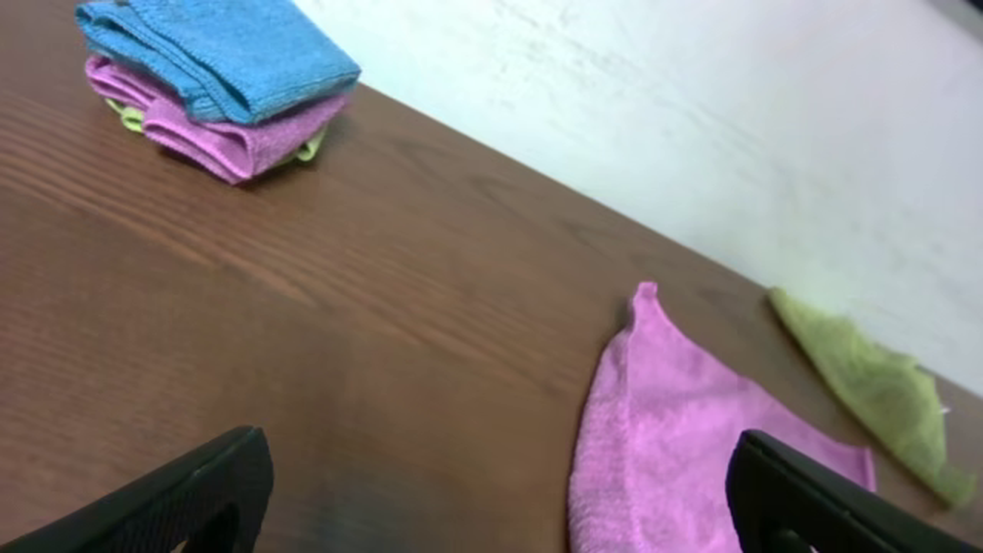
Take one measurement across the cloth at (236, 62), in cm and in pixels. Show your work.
True span ≈ 15.4 cm
Edges: (120, 62), (354, 62)
Span in pixels = 354 - 120 = 234 px
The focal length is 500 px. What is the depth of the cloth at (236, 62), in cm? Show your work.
Depth = focal length · true span / span in pixels = 500 · 15.4 / 234 = 32.9 cm
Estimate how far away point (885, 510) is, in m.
0.063
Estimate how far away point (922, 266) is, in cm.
71.1
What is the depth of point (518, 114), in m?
0.606
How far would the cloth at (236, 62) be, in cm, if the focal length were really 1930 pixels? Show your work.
Depth = focal length · true span / span in pixels = 1930 · 15.4 / 234 = 127.0 cm
